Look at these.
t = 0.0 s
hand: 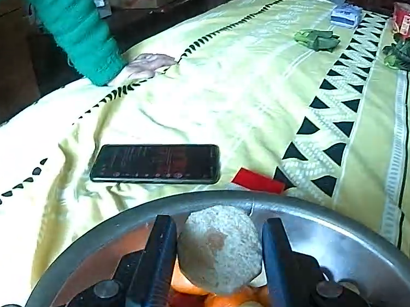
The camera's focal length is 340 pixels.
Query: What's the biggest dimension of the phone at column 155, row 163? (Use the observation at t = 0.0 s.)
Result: 0.167 m
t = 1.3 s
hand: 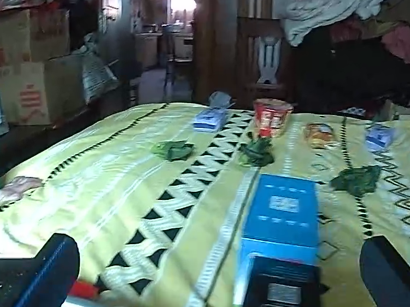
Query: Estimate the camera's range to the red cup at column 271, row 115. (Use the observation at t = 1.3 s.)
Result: 1.111 m
